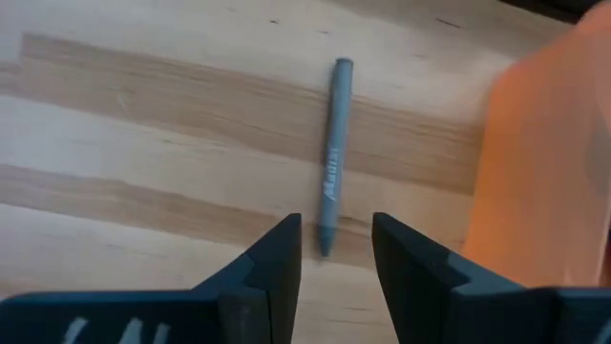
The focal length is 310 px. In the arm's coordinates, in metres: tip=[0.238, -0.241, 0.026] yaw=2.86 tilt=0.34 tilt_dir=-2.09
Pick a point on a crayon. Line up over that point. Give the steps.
Crayon: pixel (332, 152)
Spot straight below the gripper: (329, 211)
Error right in the picture ≈ 0.001 m
Error up in the picture ≈ 0.026 m
Picture right, in the arm's axes = (cos(yaw), sin(yaw)) = (cos(2.86), sin(2.86)) = (-0.961, 0.278)
Picture up, in the arm's axes = (-sin(yaw), cos(yaw)) = (-0.278, -0.961)
Move = error right × picture right + error up × picture up = 0.001 × (-0.961, 0.278) + 0.026 × (-0.278, -0.961) = (-0.008, -0.025) m
New position = tip + move = (0.238, -0.241) + (-0.008, -0.025) = (0.230, -0.266) m
Length of the move = √((-0.008)² + (-0.025)²) = 0.026 m
Lined up already (within 0.02 m)? 0.026 ≥ 0.02, so no
